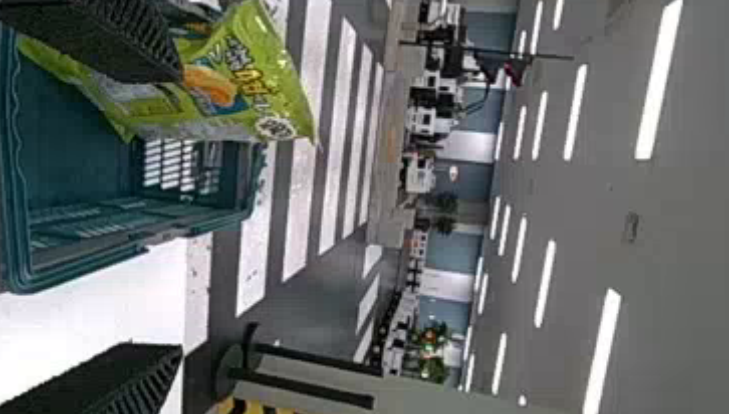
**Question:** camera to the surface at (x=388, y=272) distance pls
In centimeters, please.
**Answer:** 1059.3 cm

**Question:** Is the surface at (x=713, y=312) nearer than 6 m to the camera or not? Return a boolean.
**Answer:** true

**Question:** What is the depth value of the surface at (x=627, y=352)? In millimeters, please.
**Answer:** 3472 mm

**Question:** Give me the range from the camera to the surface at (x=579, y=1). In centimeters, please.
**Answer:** 667.7 cm

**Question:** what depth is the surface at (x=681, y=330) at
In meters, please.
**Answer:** 2.811 m

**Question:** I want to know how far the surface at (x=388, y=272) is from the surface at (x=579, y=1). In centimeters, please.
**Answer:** 666.3 cm

